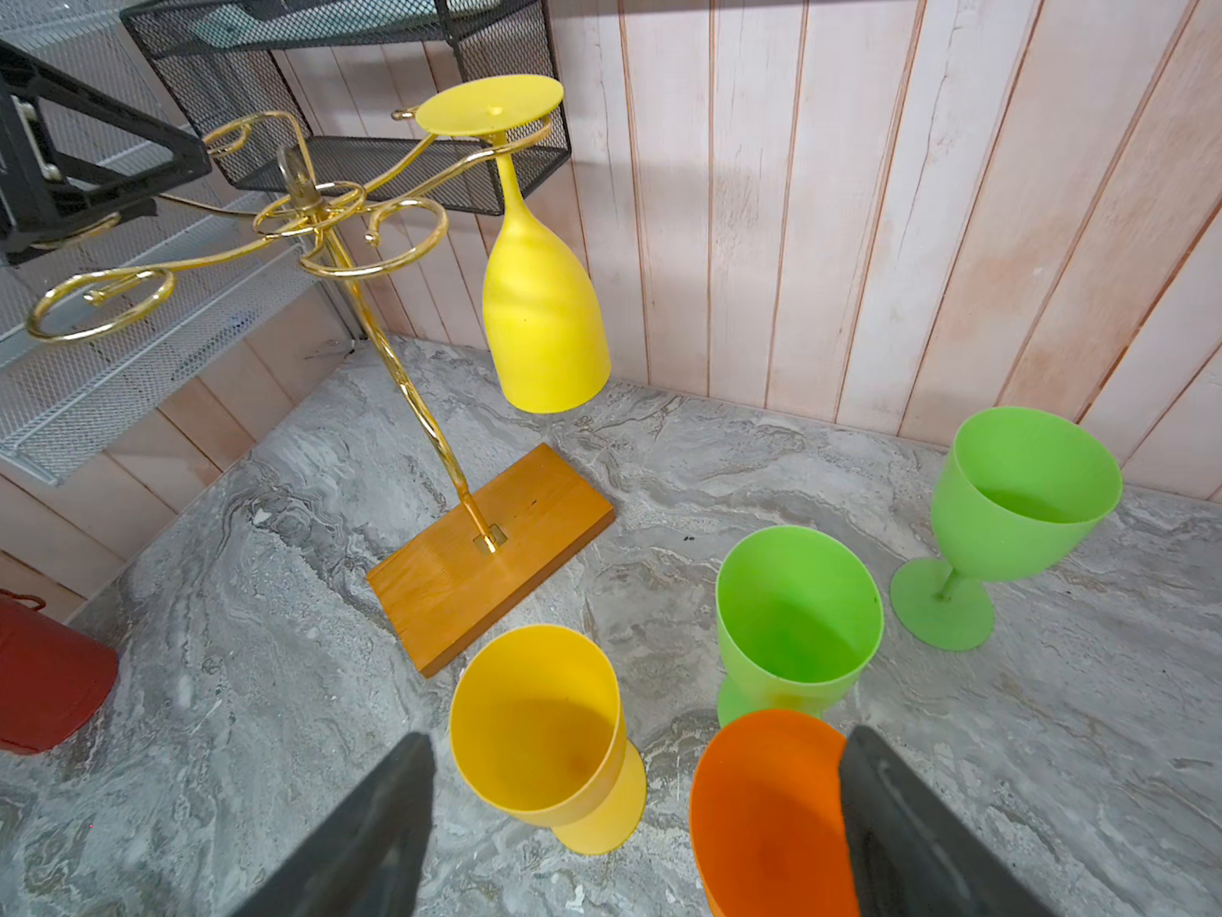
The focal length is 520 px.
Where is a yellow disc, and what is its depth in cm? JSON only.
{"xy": [490, 105], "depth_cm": 26.5}
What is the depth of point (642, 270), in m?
0.57
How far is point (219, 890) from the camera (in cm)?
37.2
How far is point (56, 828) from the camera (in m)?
0.41
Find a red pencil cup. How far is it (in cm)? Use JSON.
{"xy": [32, 675], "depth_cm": 42.9}
